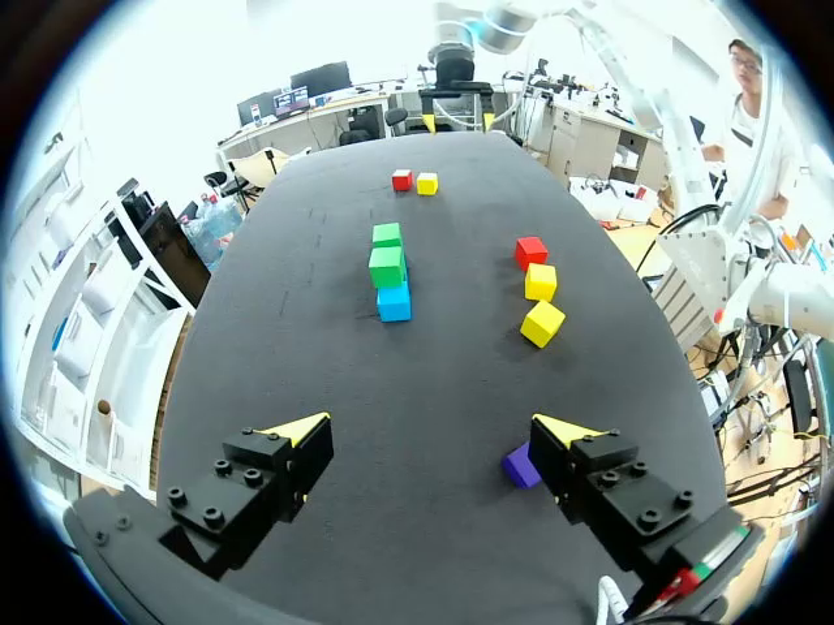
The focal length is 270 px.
<question>Measure the width of the green cube seen at x=386, y=263 from the image. (Unit: mm) Return JSON.</question>
<answer>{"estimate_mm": 34}</answer>
<question>gripper aperture needed for the blue cube seen at x=392, y=300 (mm)? Return JSON.</question>
<answer>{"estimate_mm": 32}</answer>
<question>Let me know the depth of the blue cube seen at x=392, y=300. (Unit: mm) Return JSON.</question>
<answer>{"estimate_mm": 268}</answer>
<question>Compute the depth of the gripped yellow cube seen at x=426, y=181 in camera coordinates. (Unit: mm) Return JSON.</question>
<answer>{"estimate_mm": 429}</answer>
